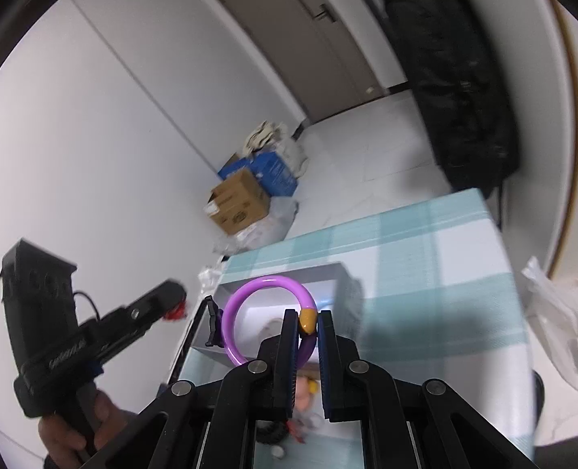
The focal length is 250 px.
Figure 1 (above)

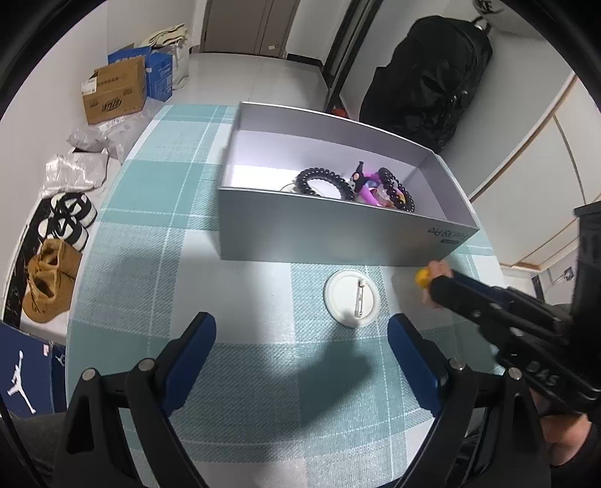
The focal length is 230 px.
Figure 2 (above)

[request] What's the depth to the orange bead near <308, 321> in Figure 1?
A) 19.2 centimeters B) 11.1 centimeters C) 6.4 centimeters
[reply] B
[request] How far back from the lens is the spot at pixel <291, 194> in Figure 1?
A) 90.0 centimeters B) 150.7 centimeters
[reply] B
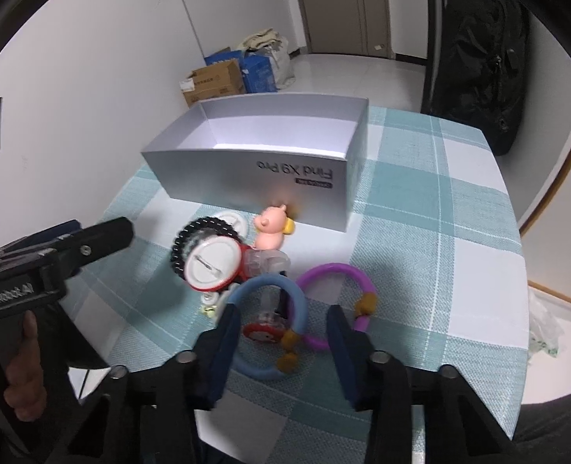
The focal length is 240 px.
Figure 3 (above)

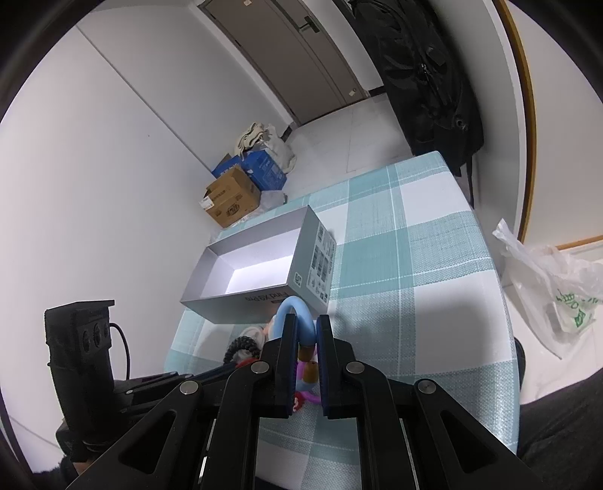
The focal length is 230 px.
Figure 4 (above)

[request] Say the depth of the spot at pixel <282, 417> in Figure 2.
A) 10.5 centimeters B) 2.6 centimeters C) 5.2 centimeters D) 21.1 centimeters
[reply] A
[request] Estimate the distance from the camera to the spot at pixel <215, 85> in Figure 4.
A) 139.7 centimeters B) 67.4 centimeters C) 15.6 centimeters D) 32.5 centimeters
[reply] A
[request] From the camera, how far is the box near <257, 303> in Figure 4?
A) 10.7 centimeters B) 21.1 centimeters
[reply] B
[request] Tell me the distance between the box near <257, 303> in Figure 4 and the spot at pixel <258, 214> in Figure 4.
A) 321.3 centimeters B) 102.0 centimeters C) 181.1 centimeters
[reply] B
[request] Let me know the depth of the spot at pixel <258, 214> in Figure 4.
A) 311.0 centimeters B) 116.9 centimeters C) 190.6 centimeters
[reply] B
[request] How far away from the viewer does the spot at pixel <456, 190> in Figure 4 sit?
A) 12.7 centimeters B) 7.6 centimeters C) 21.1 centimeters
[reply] C
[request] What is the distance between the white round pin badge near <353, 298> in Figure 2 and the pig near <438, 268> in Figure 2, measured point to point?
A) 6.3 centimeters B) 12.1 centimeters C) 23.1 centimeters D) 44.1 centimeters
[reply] A
